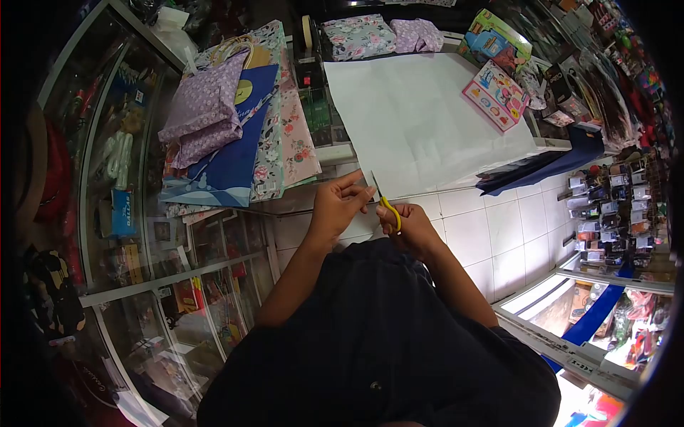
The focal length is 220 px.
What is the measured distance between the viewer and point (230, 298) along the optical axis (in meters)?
0.807

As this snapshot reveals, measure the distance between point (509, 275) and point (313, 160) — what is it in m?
1.855

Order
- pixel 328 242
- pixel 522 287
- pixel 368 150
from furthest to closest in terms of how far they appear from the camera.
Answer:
1. pixel 522 287
2. pixel 368 150
3. pixel 328 242

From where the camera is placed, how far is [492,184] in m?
1.085

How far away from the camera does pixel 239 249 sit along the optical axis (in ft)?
3.405

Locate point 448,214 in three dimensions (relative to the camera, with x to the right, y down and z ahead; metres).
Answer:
(0.711, 0.037, 1.464)

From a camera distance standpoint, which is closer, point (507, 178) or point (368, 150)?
point (368, 150)

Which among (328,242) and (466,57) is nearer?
(328,242)

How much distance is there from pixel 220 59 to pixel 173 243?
63.0 centimetres

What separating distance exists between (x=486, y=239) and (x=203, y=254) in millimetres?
1834

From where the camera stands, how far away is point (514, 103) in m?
0.354

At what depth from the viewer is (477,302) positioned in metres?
0.332

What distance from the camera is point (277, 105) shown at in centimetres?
39.6

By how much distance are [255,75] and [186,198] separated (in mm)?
317

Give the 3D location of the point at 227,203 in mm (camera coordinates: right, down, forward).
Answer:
(-232, -12, 368)

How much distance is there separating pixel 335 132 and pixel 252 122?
0.261m

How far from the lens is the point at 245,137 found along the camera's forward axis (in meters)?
0.382

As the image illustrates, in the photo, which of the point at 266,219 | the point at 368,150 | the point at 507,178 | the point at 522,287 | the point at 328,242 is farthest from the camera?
the point at 522,287

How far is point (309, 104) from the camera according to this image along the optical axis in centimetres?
62.1

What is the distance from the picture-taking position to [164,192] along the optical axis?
368 mm

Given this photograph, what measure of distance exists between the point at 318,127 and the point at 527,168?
88.6 cm

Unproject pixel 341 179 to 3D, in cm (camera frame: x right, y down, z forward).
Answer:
(-1.4, -5.2, 37.4)

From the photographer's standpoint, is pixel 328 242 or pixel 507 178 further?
pixel 507 178
